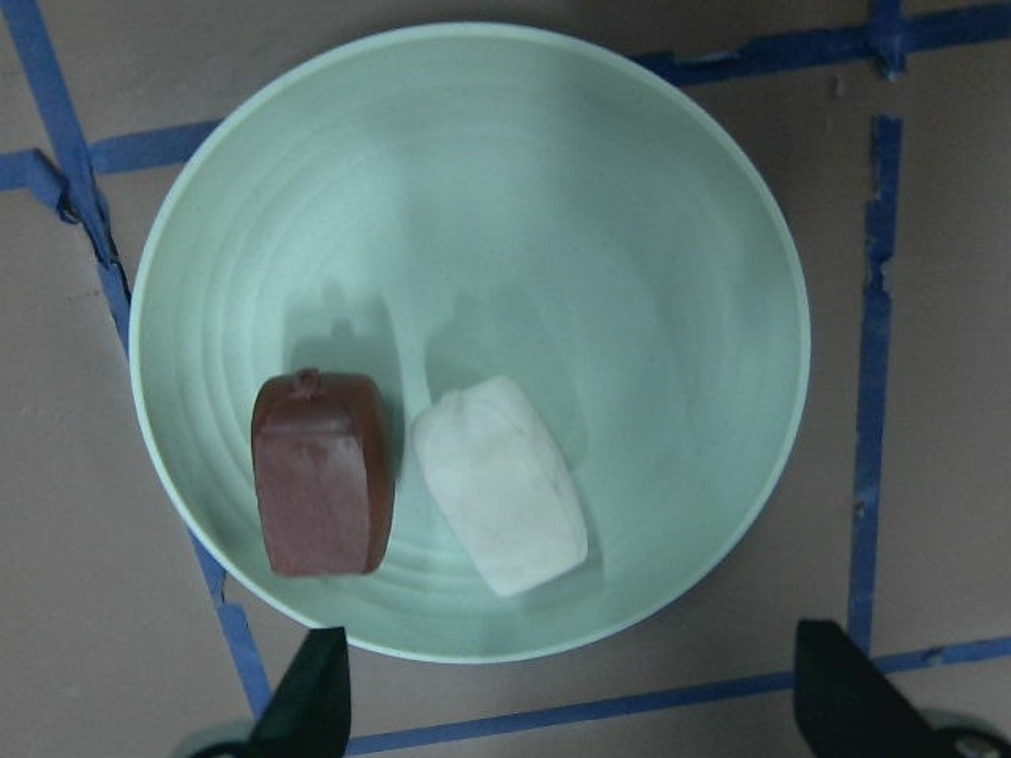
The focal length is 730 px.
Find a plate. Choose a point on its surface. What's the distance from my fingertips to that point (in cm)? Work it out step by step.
Where the fingertips would meet: pixel (566, 644), depth ≈ 16.0 cm
Plate: pixel (447, 206), depth ≈ 21.7 cm
Forward = object depth − fingertip depth = 21.7 − 16.0 = 5.7 cm
Right of the fingertips ≈ -3.1 cm
Down from the fingertips ≈ -11.0 cm
Straight-line distance = √(forward² + right² + down²) = √(5.7² + (-3.1)² + (-11.0)²) = 12.8 cm
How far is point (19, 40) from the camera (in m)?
0.199
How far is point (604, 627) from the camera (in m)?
0.253
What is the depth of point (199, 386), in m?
0.224
